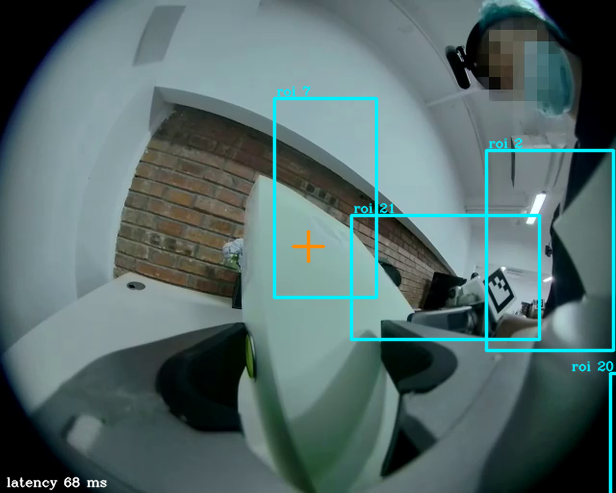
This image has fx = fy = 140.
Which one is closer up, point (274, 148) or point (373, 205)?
point (274, 148)
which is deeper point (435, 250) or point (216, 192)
point (435, 250)
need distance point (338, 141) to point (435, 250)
1.433 metres
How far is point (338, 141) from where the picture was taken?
0.505 metres
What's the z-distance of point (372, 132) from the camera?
0.586 metres
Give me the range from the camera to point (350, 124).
0.520 metres
